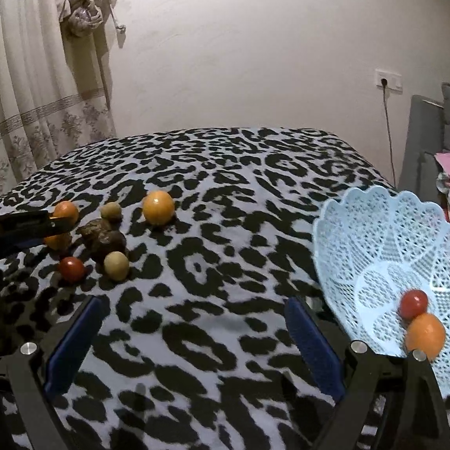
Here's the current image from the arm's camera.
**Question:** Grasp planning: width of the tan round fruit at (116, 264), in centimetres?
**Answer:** 2.5 centimeters

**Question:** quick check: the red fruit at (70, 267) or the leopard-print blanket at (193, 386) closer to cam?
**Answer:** the leopard-print blanket

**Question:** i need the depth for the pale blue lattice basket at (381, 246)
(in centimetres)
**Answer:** 19.8 centimeters

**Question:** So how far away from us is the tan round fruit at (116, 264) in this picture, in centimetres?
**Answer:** 22.0 centimeters

